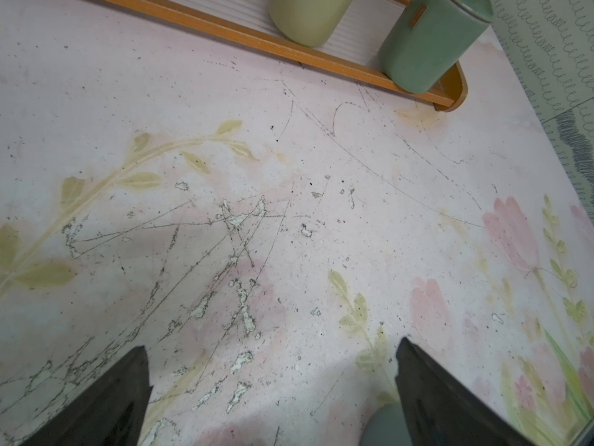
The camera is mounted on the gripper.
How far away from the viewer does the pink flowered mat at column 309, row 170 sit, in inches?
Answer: 10.1 inches
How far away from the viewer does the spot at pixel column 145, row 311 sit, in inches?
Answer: 6.5 inches
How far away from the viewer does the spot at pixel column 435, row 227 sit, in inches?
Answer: 12.4 inches
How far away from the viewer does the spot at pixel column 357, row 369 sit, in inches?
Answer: 8.7 inches
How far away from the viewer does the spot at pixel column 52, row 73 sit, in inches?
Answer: 6.8 inches
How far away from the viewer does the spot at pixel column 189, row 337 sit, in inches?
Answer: 6.8 inches
